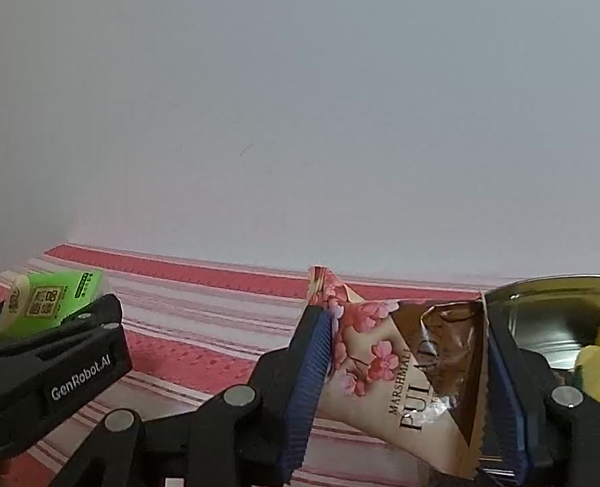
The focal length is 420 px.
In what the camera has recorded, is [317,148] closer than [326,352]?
No

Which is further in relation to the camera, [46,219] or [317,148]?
[46,219]

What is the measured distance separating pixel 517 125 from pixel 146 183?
1.376 feet

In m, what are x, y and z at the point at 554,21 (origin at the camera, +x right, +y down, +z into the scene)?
(0.254, -0.230, 0.329)

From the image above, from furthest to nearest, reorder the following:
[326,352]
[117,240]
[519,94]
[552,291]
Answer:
[117,240]
[519,94]
[552,291]
[326,352]

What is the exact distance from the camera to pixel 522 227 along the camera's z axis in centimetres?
42.3

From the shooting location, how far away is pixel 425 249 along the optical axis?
45.0 cm

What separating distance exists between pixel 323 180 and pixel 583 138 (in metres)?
0.292

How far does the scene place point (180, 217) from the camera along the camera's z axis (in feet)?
1.570

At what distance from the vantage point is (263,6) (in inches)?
14.87

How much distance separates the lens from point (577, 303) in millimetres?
268

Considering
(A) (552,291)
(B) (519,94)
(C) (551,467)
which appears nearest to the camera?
(C) (551,467)

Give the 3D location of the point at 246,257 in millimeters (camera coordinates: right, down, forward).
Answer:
(-62, 17, 483)

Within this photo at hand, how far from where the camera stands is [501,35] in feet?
1.147

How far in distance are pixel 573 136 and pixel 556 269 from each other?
164 mm

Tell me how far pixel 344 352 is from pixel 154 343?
273 mm

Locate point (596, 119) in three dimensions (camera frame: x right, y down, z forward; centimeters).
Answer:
(31.9, -13.2, 35.8)

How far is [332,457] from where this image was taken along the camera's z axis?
8.88 inches

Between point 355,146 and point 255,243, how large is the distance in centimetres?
15.5

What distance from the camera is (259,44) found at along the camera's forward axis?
0.393 metres

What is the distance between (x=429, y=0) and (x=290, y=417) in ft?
1.329

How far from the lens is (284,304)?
1.355 ft
